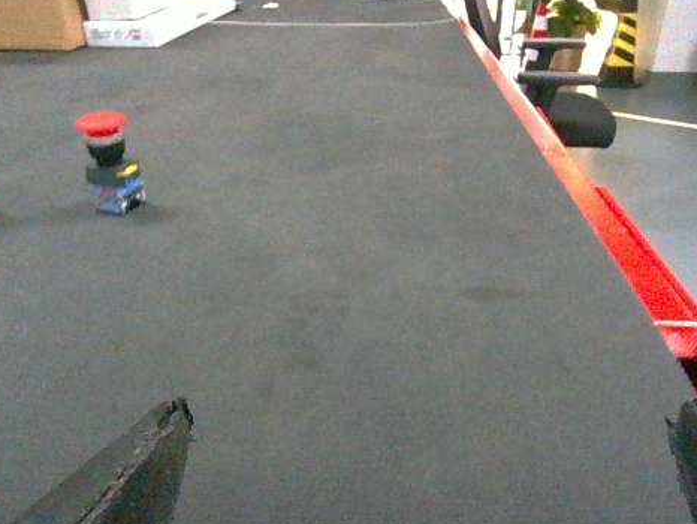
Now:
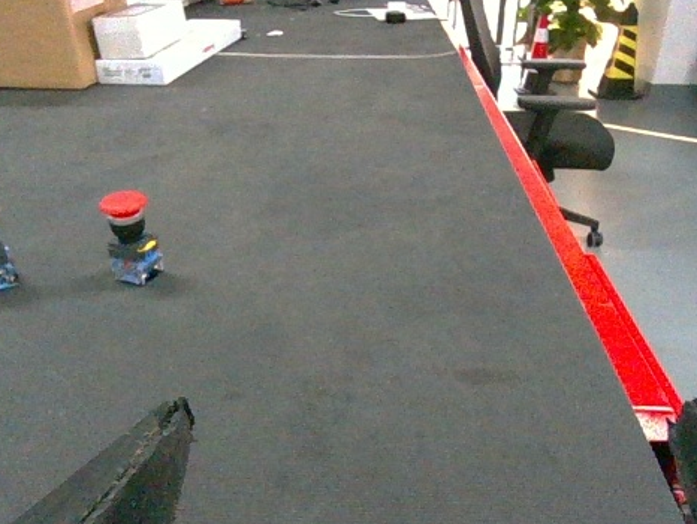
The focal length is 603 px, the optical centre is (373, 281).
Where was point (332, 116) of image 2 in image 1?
[328, 72]
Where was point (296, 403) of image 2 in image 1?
[286, 318]
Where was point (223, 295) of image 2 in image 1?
[209, 223]
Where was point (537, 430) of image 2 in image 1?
[550, 343]
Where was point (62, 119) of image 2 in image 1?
[46, 74]
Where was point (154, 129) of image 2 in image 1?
[143, 83]
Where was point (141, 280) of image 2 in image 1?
[121, 209]
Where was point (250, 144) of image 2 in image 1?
[242, 95]
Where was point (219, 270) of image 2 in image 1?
[205, 201]
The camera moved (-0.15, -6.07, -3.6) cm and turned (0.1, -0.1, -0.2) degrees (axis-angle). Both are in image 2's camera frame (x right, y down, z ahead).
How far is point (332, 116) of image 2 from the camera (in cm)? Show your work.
In image 1: (328, 72)
Lens distortion: small
Corrected for the turn = (328, 72) rotated by (-0.1, 0.1, 0.2) degrees = (330, 73)
Shift in y = 73 − 116 = -43 px
Pixels from centre = 73 − 281 = -208 px
Depth = (focal length × move down − pixels from centre × move ahead) / shift = (603 × (-6.07) − (-208) × (-3.6)) / (-43) = (-3660.21 − 748.8) / (-43) = -4409.01 / (-43) = 102.5 cm
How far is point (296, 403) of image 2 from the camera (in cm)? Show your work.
In image 1: (286, 318)
Lens distortion: small
Corrected for the turn = (286, 318) rotated by (-0.1, 0.1, 0.2) degrees = (287, 319)
Shift in y = 319 − 403 = -84 px
Pixels from centre = 319 − 281 = 38 px
Depth = (focal length × move down − pixels from centre × move ahead) / shift = (603 × (-6.07) − 38 × (-3.6)) / (-84) = (-3660.21 − (-136.8)) / (-84) = -3523.41 / (-84) = 41.9 cm
